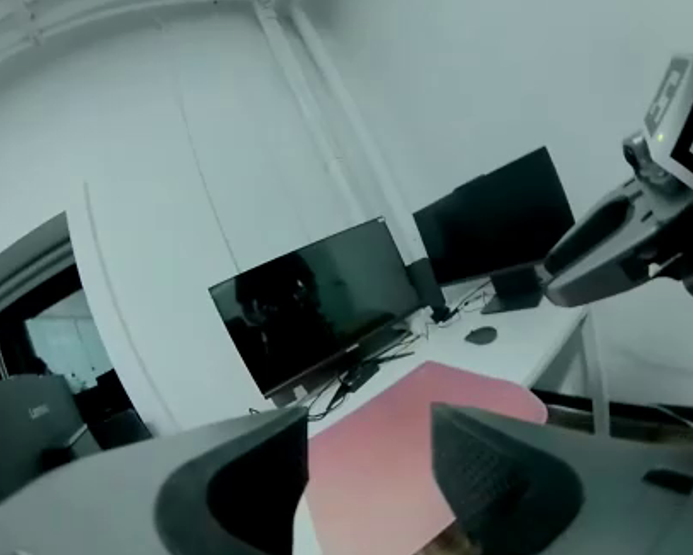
Along the camera's viewing axis, the spot at pixel (306, 115) is 1.11 m out.
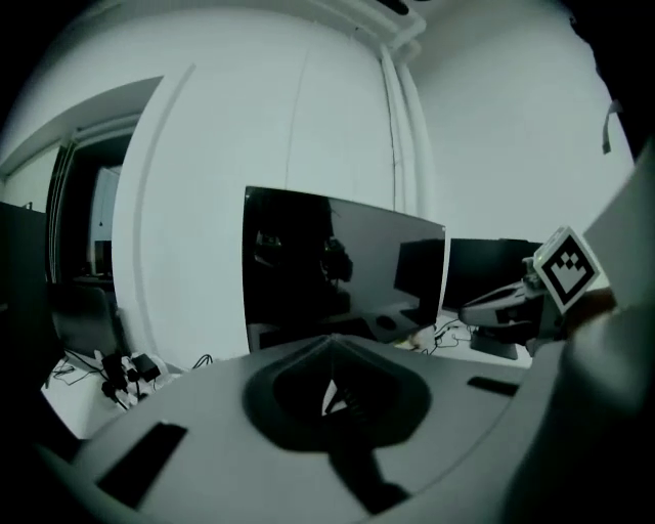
Along the camera's viewing axis, the spot at pixel (428, 134) is 0.81 m out.
